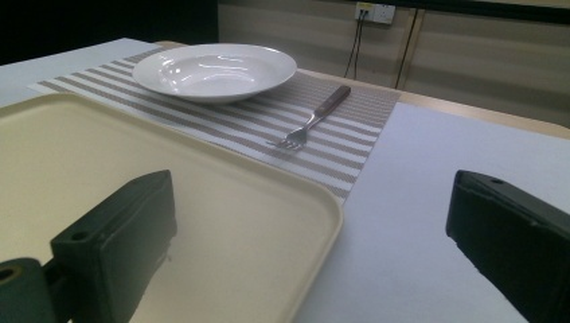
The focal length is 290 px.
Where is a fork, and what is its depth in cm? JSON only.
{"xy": [312, 119], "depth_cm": 34.3}
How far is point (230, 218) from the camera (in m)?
0.209
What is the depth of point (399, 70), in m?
1.416
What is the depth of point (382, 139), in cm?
31.5
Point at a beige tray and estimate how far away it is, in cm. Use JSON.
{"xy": [81, 155], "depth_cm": 26.6}
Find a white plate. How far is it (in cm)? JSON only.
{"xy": [214, 69], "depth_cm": 44.6}
